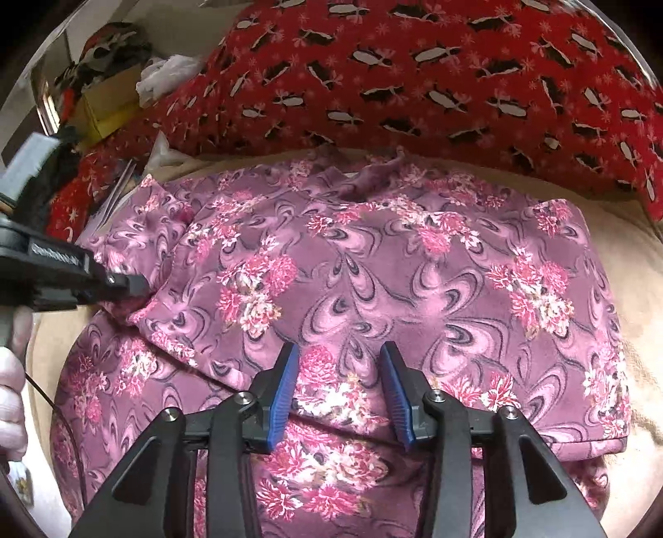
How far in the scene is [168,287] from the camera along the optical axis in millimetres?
163

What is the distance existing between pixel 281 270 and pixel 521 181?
27.7cm

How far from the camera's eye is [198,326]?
0.458 feet

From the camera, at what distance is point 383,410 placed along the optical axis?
0.098m

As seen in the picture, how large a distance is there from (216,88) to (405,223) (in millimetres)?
426

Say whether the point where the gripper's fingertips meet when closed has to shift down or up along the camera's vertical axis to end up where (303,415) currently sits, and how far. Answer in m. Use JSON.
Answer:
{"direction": "down", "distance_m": 0.024}

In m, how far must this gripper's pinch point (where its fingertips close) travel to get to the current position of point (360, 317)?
0.021

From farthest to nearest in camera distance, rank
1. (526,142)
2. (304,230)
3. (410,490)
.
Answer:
1. (526,142)
2. (304,230)
3. (410,490)

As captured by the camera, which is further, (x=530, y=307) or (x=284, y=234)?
(x=284, y=234)

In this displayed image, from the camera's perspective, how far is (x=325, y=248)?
0.513 feet

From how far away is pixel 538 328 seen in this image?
0.102m

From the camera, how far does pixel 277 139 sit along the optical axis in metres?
0.374

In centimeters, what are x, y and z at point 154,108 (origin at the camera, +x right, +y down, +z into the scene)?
(-45.6, -43.4, 39.9)

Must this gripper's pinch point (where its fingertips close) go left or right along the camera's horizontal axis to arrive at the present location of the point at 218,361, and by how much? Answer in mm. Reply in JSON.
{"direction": "left", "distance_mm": 65}

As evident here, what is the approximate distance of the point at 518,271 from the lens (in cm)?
12.6

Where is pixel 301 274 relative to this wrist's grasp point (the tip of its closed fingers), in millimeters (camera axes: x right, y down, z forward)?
(-21, -40, 18)

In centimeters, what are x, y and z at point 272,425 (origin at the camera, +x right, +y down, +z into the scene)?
(-2.0, 4.6, 6.9)

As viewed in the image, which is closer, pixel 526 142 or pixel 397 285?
pixel 397 285

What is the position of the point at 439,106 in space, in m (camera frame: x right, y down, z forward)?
(0.131, -0.221, 0.247)

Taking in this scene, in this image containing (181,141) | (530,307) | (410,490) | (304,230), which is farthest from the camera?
(181,141)

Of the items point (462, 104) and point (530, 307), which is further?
point (462, 104)

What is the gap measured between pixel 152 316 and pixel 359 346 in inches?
5.65

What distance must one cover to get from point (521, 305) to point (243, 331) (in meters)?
0.156

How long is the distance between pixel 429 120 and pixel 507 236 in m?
0.218

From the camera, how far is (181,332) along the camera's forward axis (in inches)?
5.40

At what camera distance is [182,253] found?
0.177 m

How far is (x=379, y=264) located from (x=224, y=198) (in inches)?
7.15
